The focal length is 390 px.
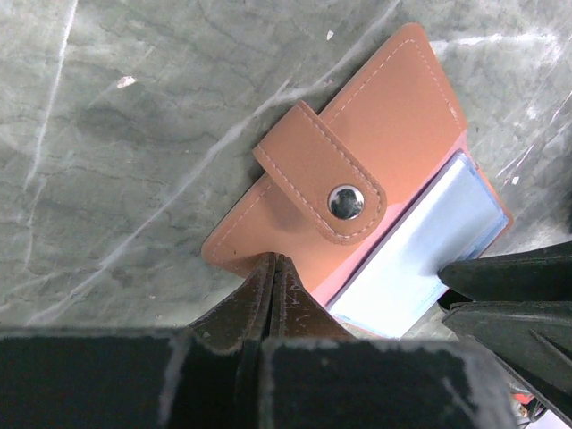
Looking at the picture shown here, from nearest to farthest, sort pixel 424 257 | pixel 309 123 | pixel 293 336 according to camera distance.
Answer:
pixel 293 336 < pixel 309 123 < pixel 424 257

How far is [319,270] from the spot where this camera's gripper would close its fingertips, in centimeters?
2.3

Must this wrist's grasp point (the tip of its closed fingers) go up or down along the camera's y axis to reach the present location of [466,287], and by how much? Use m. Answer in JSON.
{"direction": "down", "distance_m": 0.021}

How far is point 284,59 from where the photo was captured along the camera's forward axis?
117 millimetres

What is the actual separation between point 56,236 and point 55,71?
45 millimetres

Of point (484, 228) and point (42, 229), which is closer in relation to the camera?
point (42, 229)

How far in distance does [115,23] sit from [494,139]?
7.01 inches

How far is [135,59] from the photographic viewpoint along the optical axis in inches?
3.83

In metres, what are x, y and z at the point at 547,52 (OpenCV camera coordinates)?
(0.124, -0.077, 0.179)

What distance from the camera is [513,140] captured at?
0.202 m

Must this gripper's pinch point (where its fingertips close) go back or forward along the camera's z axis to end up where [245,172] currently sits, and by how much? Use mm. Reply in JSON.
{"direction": "back", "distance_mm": 20}

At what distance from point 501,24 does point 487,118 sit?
42 mm

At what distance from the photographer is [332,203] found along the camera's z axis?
12.3 centimetres

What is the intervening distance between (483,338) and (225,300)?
138mm

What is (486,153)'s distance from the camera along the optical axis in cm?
19.5

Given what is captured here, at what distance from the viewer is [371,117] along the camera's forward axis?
13.6 cm

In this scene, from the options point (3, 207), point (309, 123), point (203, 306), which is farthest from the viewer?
point (203, 306)

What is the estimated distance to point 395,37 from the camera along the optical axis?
4.99 inches

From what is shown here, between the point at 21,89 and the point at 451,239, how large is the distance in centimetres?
19.0

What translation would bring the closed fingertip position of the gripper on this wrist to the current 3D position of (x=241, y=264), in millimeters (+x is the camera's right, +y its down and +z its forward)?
(-13, 0, -6)

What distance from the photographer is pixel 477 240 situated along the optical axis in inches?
8.41

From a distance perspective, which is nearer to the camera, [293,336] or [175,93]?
[293,336]

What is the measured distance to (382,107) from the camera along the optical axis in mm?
136

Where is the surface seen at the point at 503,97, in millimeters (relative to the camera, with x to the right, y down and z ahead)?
(103, -55, 180)

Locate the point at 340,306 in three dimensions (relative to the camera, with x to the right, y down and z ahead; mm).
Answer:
(26, 44, 184)

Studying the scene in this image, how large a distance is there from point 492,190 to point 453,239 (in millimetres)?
33

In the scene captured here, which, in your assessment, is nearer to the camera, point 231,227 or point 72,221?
point 72,221
